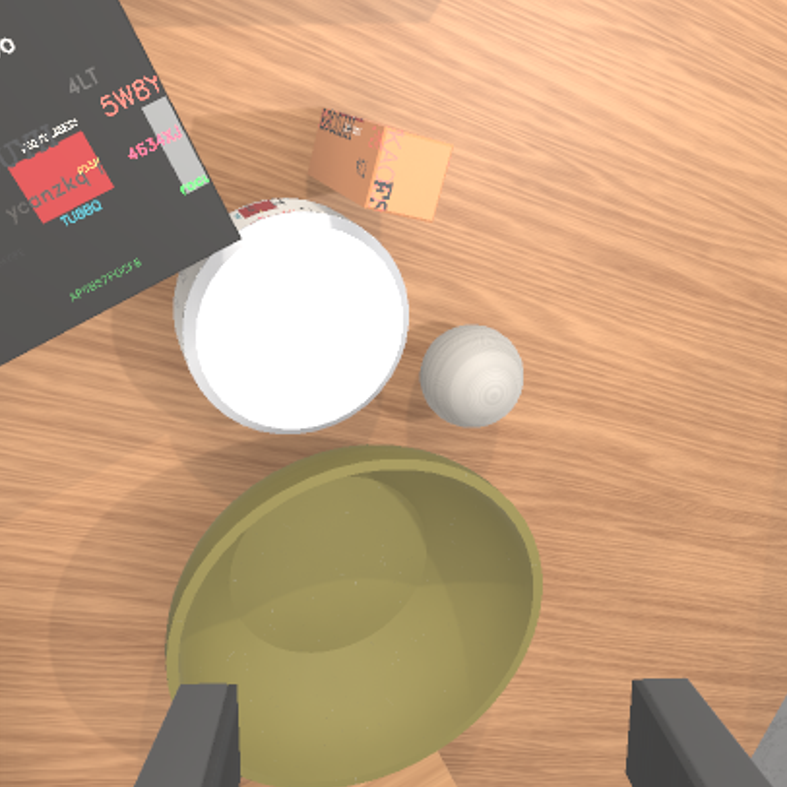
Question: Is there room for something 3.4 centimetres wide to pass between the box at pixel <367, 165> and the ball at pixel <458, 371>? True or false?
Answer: True.

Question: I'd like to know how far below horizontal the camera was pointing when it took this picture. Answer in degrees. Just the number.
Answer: 60

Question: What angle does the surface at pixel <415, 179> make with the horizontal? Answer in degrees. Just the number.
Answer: 0

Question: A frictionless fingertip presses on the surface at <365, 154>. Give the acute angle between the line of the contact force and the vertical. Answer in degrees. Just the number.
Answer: 90

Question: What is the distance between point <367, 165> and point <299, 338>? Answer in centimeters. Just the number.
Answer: 7.2

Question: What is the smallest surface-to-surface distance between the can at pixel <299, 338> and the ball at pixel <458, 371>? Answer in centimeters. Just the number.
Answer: 1.7

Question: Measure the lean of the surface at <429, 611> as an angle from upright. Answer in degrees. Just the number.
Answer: 46

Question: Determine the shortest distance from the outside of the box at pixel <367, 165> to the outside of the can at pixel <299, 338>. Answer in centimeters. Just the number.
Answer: 0.9

